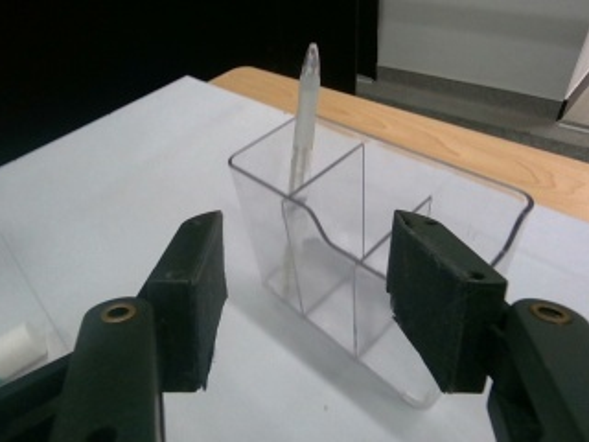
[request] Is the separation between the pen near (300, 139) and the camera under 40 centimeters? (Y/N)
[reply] Y
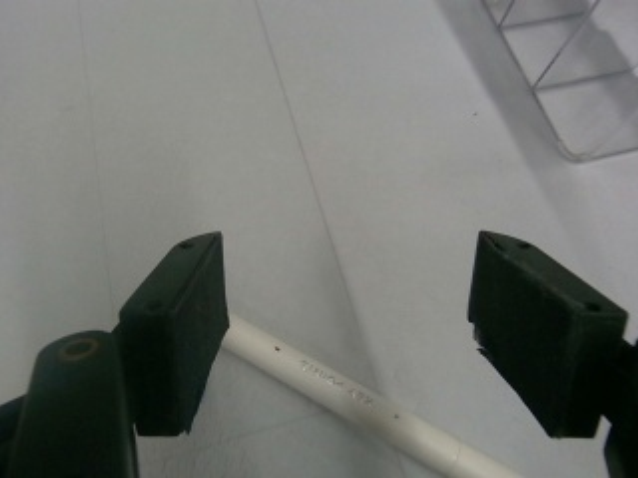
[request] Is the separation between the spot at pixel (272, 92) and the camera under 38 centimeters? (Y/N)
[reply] Y
